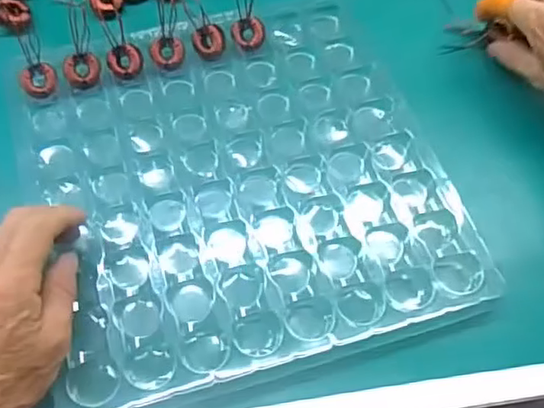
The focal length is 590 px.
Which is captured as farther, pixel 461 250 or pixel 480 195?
pixel 480 195

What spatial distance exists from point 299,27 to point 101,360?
1.020 feet

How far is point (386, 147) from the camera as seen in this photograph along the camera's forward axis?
0.451 meters

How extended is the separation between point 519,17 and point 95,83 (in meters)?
0.319

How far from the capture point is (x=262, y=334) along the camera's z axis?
379 millimetres

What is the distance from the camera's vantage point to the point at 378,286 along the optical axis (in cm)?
38.4

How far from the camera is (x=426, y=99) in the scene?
51.9 centimetres

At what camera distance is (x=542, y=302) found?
0.505 meters

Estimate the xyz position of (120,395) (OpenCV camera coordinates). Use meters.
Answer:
(-0.090, 0.113, 0.345)

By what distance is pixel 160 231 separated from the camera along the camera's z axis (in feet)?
1.331

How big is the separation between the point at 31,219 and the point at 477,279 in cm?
28.1

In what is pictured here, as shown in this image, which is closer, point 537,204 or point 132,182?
point 132,182

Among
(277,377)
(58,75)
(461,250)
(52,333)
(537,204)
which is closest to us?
(52,333)

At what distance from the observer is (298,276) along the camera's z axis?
39.7 cm

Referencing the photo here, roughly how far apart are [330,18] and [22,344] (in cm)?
35.6

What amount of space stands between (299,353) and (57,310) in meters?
0.145

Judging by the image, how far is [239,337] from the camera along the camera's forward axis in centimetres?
37.6

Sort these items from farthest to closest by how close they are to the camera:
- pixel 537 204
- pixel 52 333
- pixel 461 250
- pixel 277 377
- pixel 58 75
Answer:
pixel 537 204
pixel 58 75
pixel 461 250
pixel 277 377
pixel 52 333

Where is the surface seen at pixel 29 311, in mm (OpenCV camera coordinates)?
(-132, 59, 315)

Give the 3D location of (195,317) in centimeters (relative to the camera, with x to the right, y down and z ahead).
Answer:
(-5.0, 7.5, 38.6)

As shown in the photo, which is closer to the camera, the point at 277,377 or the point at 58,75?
the point at 277,377

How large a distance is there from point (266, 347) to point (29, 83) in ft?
0.874

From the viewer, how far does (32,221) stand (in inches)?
12.94
